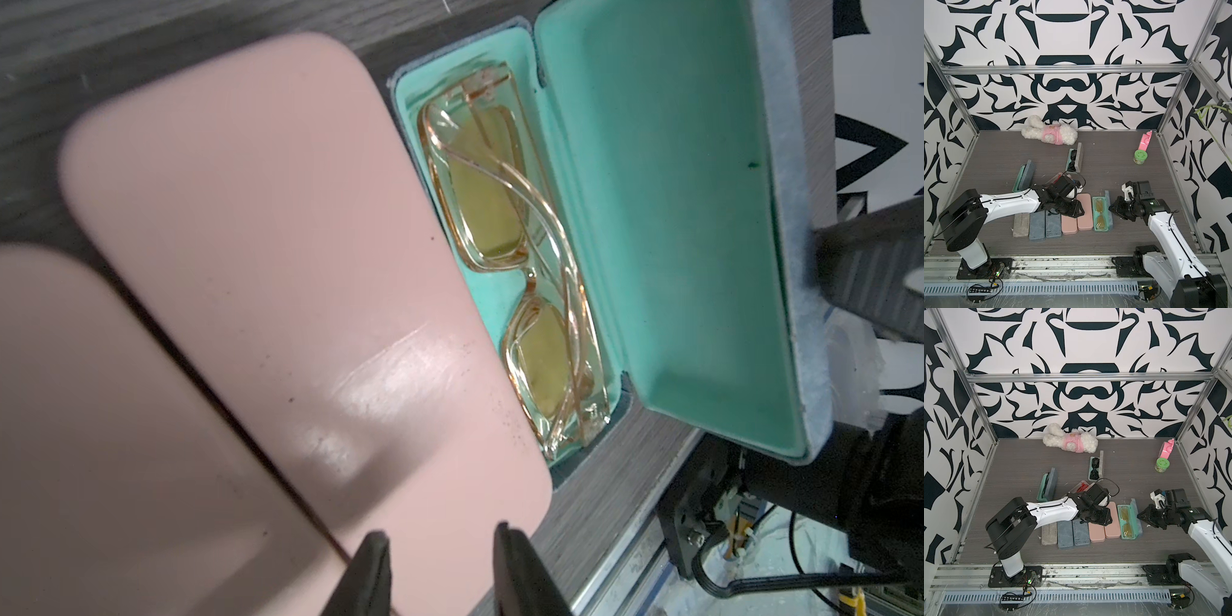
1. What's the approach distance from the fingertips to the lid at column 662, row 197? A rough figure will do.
81 millimeters
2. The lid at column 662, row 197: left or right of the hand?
right
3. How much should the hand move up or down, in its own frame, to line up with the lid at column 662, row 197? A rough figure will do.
62 millimeters up
